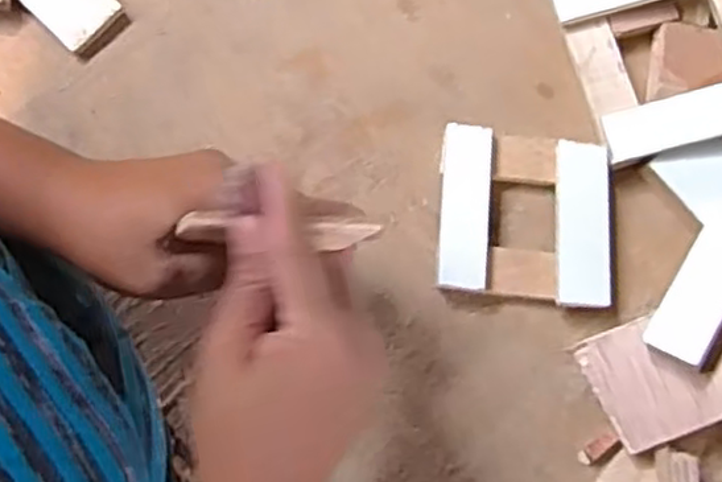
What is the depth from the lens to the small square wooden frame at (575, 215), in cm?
46.9
